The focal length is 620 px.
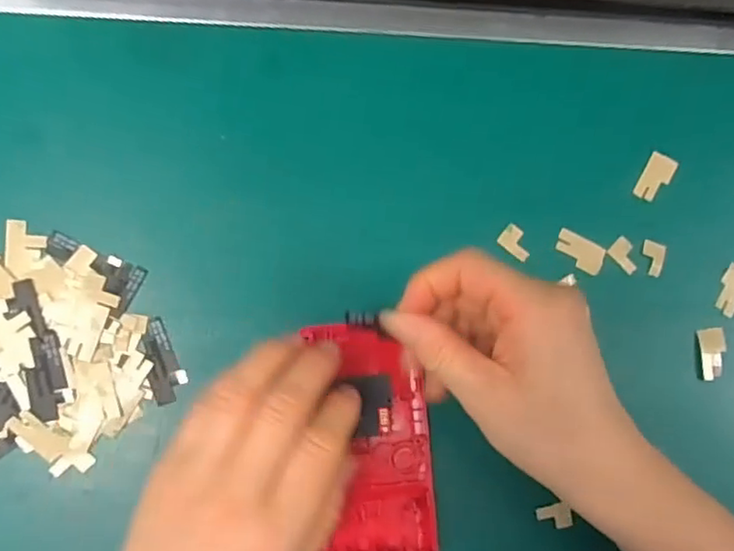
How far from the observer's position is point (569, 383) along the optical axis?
0.232m

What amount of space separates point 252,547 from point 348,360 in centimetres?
11.5

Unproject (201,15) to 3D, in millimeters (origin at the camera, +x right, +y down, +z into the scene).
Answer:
(-83, -127, 326)

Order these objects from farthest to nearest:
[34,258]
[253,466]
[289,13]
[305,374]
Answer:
[289,13]
[34,258]
[305,374]
[253,466]

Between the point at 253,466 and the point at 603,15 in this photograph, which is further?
the point at 603,15

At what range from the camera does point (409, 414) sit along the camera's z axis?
0.977ft

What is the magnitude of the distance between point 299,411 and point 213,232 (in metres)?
0.414

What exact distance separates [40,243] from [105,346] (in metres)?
0.057

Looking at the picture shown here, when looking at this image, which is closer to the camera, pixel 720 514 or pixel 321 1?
pixel 720 514

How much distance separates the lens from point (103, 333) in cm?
29.5

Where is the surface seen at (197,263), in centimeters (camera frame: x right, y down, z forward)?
(-16.8, -0.9, 61.8)

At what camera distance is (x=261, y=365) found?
0.242 m

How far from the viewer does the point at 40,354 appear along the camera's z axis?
0.288 meters

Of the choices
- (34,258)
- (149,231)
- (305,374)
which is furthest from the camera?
(149,231)

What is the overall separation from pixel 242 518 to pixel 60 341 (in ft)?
0.462

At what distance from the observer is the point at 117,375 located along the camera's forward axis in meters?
0.293

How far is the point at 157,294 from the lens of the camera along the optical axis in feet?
2.009

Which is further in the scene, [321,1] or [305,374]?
[321,1]

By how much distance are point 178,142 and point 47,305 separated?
0.313m

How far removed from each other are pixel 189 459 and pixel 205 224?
41.4 centimetres

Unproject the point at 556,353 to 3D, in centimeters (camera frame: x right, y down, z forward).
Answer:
(7.1, 3.0, 23.1)

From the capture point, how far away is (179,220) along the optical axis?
0.602 m

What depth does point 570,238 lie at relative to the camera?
0.334 metres
